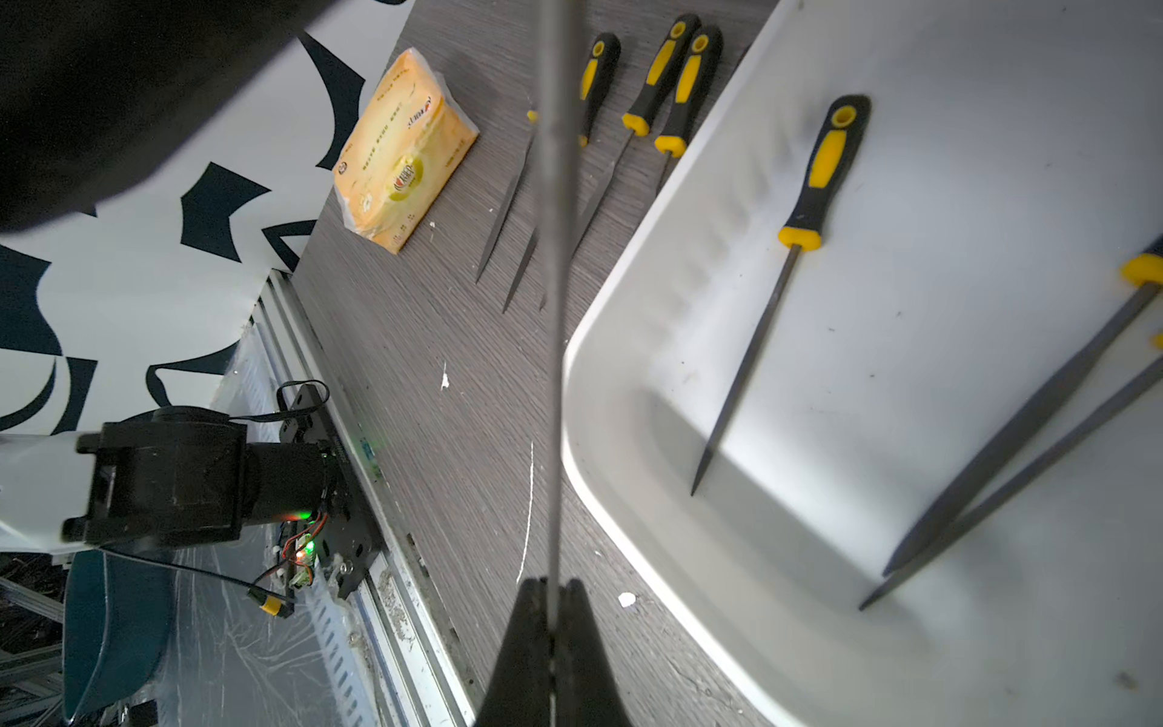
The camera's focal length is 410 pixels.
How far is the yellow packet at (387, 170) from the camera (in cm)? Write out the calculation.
Actual size ≈ 13.4 cm
Edge pixels: (349, 229), (444, 84)
Apparent size = √((444 - 349)² + (229 - 84)²) = 173 px
Distance = focal length × actual size / apparent size = 410 × 13.4 / 173 = 31.8 cm
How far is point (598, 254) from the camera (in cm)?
25.0
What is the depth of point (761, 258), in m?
0.188
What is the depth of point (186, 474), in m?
0.272
